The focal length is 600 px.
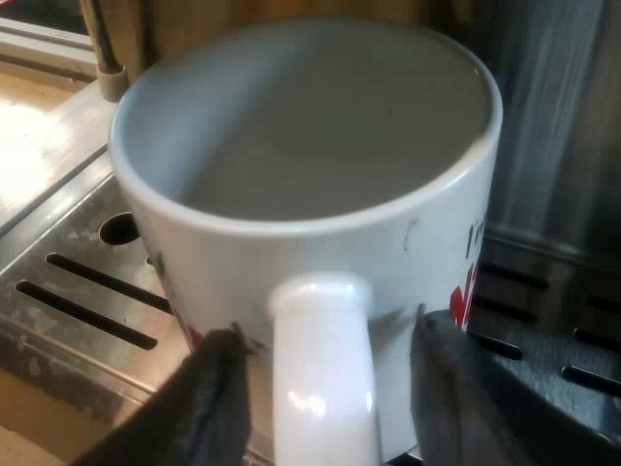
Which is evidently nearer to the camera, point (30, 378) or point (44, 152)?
point (30, 378)

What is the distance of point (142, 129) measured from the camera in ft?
0.46

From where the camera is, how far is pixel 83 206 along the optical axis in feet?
0.84

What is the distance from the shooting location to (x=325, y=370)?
9.5 cm

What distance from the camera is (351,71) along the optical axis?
16.1 cm

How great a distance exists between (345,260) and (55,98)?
37.7 cm

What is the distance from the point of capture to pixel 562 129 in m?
0.19

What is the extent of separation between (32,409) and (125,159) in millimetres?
121

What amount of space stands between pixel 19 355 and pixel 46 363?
0.01 m

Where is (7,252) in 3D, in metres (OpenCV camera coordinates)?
(-0.119, 0.008, 0.240)

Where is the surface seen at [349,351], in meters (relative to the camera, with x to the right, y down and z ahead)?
(0.006, 0.020, 0.098)

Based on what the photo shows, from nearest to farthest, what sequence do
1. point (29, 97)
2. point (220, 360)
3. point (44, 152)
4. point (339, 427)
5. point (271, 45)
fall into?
1. point (339, 427)
2. point (220, 360)
3. point (271, 45)
4. point (44, 152)
5. point (29, 97)

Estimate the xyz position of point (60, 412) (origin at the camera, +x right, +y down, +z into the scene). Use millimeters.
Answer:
(-79, 57, 192)

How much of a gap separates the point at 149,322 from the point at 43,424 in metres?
0.05

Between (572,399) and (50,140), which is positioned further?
(50,140)

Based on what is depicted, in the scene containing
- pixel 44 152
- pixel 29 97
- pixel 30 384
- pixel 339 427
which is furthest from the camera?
pixel 29 97

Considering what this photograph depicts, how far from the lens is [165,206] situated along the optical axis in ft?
0.35

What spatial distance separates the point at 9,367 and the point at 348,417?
152 millimetres

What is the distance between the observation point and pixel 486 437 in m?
0.09

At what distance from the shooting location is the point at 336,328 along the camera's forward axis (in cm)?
10.1

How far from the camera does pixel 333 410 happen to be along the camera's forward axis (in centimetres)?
9.0

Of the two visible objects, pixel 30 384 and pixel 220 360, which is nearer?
pixel 220 360

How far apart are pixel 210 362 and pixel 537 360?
11.7cm
